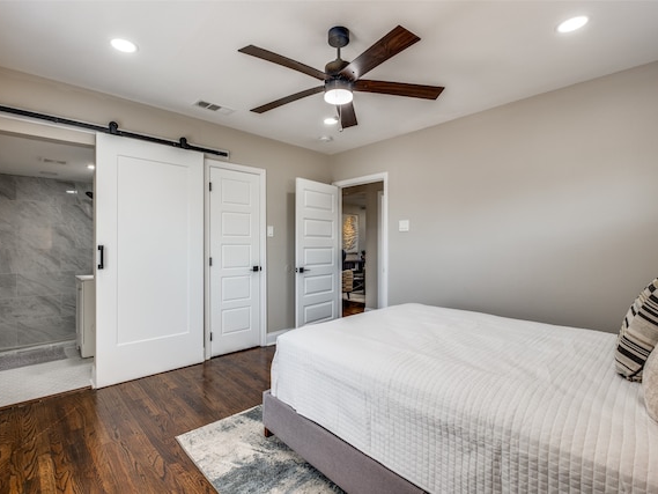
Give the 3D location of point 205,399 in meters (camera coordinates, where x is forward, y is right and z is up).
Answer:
(2.55, -1.00, -1.23)

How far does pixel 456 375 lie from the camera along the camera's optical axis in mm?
1351

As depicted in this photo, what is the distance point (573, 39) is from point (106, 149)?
3.63 meters

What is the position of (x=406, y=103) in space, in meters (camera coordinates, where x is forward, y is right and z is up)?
(3.09, 0.73, 1.36)

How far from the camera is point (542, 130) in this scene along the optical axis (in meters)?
2.93

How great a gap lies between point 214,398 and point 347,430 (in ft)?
5.07

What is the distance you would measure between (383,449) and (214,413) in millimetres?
1508

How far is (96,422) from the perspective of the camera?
2.19m

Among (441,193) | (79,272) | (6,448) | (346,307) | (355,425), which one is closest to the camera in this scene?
(355,425)

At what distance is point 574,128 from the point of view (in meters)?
2.78

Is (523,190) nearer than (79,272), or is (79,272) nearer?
(523,190)

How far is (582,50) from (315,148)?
9.73 feet

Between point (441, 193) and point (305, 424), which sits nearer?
point (305, 424)

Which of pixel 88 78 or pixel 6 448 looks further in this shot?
pixel 88 78

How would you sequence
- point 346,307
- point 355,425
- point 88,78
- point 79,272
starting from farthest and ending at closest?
point 346,307, point 79,272, point 88,78, point 355,425

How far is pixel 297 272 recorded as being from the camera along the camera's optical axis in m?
4.11

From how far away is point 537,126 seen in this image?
9.73 feet

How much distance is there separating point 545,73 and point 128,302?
4010 mm

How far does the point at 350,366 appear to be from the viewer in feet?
5.00

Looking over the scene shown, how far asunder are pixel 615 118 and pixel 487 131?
94 cm

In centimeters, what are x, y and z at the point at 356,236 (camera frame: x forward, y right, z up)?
(932, 77, 30)

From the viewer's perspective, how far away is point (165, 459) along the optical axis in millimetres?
1828

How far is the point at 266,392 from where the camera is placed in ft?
6.58
